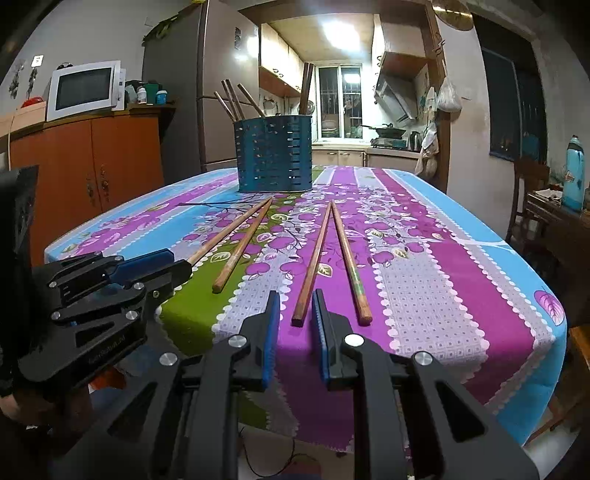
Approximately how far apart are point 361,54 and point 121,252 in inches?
148.72

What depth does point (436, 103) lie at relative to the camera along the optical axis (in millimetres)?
1067

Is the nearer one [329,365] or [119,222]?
[329,365]

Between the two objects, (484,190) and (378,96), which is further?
(378,96)

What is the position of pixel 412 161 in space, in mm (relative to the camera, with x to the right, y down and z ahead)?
(911, -643, 1521)

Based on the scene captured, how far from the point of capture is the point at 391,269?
0.536ft

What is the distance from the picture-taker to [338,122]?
10.849 feet

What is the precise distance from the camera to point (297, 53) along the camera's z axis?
2477 mm

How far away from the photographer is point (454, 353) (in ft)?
0.28

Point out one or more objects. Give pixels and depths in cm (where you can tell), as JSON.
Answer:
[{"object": "orange cabinet", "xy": [92, 166]}, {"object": "microwave", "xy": [85, 88]}, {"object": "holder", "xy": [274, 155], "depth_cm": 37.5}]

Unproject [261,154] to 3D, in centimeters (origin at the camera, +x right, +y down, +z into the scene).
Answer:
(-6.1, -15.9, 38.0)

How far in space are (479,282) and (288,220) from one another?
21.2cm

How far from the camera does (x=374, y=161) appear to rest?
5.289 ft

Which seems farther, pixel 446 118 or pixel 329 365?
pixel 446 118

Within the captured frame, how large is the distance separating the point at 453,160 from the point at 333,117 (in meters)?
2.64

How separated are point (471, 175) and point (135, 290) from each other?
1.78m

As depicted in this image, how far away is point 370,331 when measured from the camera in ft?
0.36

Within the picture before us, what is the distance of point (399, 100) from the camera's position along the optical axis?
1792mm
